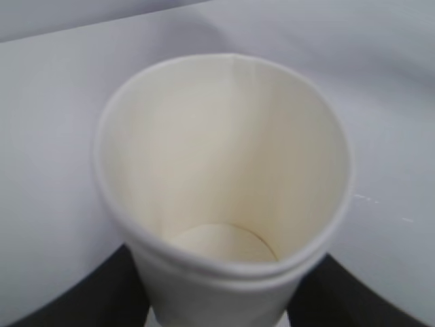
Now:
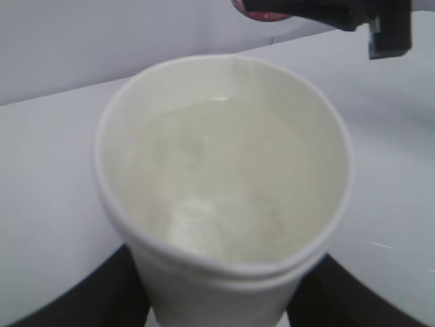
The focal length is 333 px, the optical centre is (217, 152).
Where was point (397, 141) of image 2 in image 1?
[370, 91]
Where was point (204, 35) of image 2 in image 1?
out of view
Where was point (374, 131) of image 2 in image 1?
[348, 82]
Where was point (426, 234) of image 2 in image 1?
[394, 181]
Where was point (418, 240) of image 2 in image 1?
[386, 187]
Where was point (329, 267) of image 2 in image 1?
on the gripper
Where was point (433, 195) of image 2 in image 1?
[402, 144]
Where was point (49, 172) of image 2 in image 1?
[1, 123]
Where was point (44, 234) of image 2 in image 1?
out of view
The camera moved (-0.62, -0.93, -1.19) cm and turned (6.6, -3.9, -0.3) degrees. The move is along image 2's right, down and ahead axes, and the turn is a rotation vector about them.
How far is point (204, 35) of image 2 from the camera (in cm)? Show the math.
In image 1: out of view, so can't triangulate
Estimated depth: about 42.4 cm
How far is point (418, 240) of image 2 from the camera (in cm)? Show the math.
In image 1: (386, 187)
Lens distortion: small
With the camera's turn undone = (386, 187) rotated by (-6.6, 3.9, 0.3) degrees = (419, 230)
Parallax in y = 230 - 240 = -10 px
Pixels from centre = 230 - 152 = 78 px
Depth = (focal length * move down - pixels from centre * move ahead) / parallax = (333 * (-0.93) - 78 * (-1.19)) / (-10) = (-309.69 - (-92.82)) / (-10) = -216.87 / (-10) = 21.7 cm
